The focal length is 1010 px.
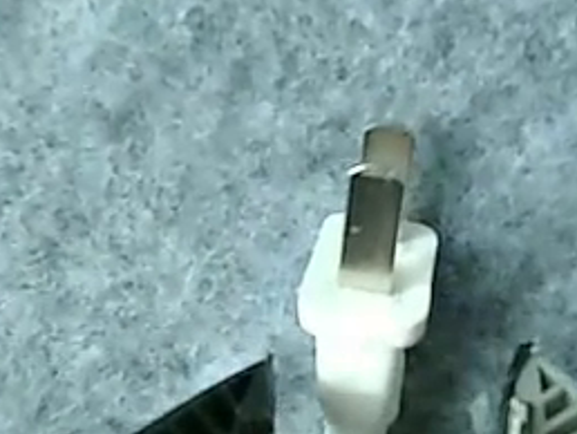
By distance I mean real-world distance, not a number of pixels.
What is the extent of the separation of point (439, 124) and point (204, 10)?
3.2cm

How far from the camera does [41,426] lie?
14.8 centimetres

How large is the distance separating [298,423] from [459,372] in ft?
0.079

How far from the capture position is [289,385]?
13.9 centimetres

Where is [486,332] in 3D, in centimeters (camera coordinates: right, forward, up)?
(2.6, 13.2, -1.5)

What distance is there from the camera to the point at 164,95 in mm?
129

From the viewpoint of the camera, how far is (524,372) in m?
0.119

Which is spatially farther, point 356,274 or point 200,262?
point 200,262

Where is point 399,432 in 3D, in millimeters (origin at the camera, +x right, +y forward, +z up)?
(15, 139, -30)

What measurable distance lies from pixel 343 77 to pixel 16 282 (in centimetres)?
5.4

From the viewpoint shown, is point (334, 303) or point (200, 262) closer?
point (334, 303)

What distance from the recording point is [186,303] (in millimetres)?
138

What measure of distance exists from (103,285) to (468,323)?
0.050 metres

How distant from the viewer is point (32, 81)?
0.431 feet

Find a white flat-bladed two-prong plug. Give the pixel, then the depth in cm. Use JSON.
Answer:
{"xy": [363, 314], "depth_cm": 11.4}

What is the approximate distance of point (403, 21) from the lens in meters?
0.121

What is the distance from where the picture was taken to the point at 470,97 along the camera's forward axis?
122 millimetres
